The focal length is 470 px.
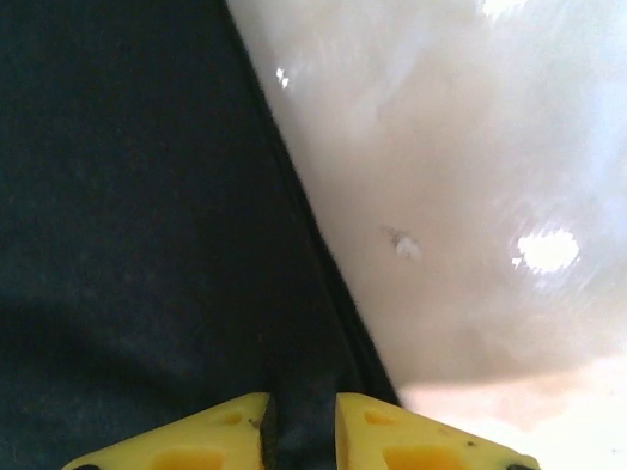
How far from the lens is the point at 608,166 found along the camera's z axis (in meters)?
0.075

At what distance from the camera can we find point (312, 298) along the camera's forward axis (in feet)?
0.295

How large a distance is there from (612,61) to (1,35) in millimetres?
94

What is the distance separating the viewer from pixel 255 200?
83 millimetres

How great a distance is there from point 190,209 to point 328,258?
0.027 meters

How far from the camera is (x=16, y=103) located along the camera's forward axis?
3.07 inches

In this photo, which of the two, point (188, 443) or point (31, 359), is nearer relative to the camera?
point (188, 443)

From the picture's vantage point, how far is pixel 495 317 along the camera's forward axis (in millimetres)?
88

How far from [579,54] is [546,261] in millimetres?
34

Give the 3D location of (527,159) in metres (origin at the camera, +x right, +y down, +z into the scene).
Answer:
(0.034, -0.012, 0.076)

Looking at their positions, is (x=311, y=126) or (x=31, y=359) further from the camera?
(x=31, y=359)

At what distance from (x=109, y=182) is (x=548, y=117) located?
74 millimetres

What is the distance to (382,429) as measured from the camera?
0.074 metres

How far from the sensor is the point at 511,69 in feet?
0.233

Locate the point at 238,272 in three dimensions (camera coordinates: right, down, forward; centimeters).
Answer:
(-1.4, 0.7, 8.9)

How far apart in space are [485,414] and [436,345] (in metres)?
0.021

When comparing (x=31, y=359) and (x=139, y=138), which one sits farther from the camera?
(x=31, y=359)

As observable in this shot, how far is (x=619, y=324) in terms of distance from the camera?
0.086 metres

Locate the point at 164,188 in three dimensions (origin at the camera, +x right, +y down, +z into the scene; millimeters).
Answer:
(-26, -8, 83)

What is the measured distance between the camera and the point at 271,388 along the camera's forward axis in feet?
0.327
